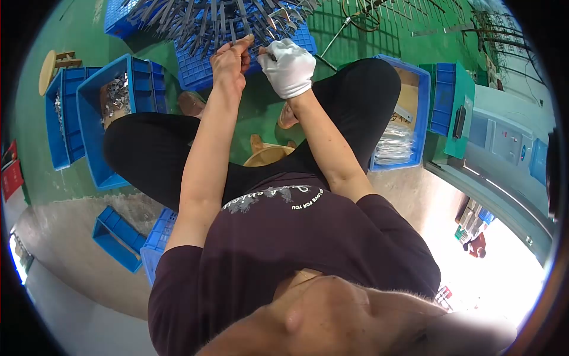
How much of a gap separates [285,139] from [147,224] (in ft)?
3.10

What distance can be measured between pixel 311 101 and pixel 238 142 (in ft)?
1.61

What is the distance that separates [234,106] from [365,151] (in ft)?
1.03

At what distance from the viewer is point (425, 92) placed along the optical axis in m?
0.51

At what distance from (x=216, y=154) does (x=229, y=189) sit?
0.11 metres

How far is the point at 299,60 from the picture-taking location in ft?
0.85

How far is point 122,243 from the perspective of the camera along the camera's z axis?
76.6 cm

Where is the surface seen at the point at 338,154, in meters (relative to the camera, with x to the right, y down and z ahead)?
(0.109, -0.038, 0.342)

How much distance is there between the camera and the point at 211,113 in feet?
0.90

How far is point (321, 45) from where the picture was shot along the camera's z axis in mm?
632

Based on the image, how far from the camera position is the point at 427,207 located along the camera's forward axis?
4.380 ft

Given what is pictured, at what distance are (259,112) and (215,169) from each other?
1.576 ft

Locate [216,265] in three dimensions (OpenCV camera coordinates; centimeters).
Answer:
(-7.2, 10.0, 17.6)

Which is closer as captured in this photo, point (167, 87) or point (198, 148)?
point (198, 148)

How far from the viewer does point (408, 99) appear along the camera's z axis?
606mm

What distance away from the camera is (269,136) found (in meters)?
0.76

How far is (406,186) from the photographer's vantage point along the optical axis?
1.08 meters

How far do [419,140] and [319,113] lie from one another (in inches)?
22.32

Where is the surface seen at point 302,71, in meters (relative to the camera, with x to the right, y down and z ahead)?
(0.036, -0.180, 0.281)
